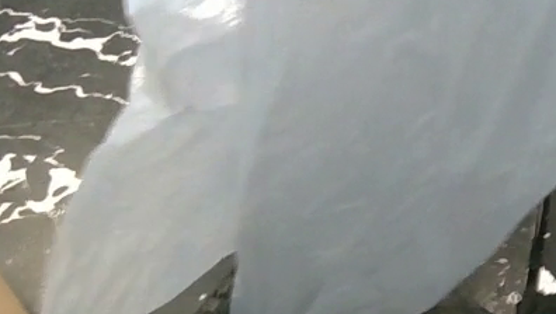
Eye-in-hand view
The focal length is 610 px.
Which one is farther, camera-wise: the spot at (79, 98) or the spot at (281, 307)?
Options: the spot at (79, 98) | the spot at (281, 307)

the spot at (79, 98)

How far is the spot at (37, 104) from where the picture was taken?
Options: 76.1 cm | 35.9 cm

35.9 cm

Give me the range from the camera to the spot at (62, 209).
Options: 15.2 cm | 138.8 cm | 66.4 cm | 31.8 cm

31.8 cm

